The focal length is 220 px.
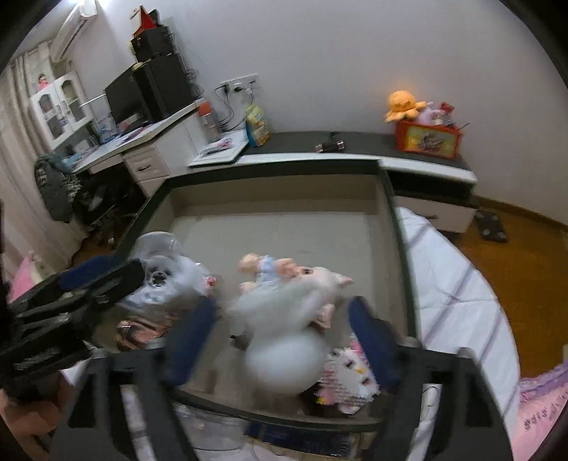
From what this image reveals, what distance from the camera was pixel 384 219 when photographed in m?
0.188

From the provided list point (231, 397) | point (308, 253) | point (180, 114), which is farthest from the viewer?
point (180, 114)

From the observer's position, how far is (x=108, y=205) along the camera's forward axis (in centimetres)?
135.3

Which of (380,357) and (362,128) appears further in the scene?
(362,128)

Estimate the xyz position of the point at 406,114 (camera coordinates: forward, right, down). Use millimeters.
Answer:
(728, 560, -570)

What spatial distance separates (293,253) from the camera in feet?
0.707

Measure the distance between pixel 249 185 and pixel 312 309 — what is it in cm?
17.2

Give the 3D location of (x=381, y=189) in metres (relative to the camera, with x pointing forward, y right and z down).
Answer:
(0.198, 0.102, -0.054)

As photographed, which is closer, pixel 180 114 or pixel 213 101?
pixel 180 114

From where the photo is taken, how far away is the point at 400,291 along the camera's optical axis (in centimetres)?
13.1

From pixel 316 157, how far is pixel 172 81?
36.14 inches

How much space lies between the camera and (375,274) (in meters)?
0.181

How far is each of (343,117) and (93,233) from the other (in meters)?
2.592

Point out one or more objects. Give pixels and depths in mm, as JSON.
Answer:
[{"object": "pink-white toy", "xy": [351, 371], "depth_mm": 111}, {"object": "box wall", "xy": [397, 240], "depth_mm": 148}, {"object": "striped cloth", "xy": [455, 283], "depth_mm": 152}, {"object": "doll", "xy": [284, 273], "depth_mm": 152}]

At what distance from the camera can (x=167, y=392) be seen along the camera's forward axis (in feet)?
0.171

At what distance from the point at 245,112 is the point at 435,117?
3.439ft

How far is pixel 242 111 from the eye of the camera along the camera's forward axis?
1131mm

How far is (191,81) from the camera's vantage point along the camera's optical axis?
98.6 centimetres
